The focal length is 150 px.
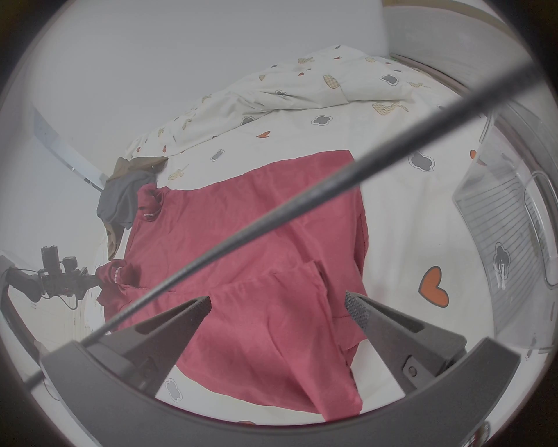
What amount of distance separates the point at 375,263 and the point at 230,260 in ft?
0.594

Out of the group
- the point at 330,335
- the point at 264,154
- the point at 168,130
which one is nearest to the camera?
the point at 330,335

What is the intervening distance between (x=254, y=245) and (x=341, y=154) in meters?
0.181

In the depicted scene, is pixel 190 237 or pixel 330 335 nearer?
pixel 330 335

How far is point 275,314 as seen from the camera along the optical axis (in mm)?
138

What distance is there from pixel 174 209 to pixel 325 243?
12.73 inches

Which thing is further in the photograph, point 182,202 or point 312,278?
point 182,202

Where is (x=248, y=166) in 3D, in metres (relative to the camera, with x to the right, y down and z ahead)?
(-0.061, -0.118, 0.294)

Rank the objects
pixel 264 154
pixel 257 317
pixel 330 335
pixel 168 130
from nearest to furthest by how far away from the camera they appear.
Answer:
pixel 330 335
pixel 257 317
pixel 264 154
pixel 168 130

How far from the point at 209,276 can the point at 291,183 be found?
0.183 meters

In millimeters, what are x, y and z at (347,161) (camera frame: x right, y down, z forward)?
(98, -89, 195)

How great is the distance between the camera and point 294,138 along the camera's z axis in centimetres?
28.3

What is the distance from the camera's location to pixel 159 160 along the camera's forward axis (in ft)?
1.694

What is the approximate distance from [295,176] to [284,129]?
0.567ft

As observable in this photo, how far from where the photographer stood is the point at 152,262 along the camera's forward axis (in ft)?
0.871

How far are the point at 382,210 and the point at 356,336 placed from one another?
0.141 meters

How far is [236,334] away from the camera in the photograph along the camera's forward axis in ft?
0.477

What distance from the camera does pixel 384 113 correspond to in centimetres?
23.4

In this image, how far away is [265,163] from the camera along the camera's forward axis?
27.7cm

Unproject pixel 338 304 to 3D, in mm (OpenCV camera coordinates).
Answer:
(55, 75, 124)

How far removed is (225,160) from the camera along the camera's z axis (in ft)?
1.117

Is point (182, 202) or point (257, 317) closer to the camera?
point (257, 317)

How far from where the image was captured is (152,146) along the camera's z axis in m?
0.688
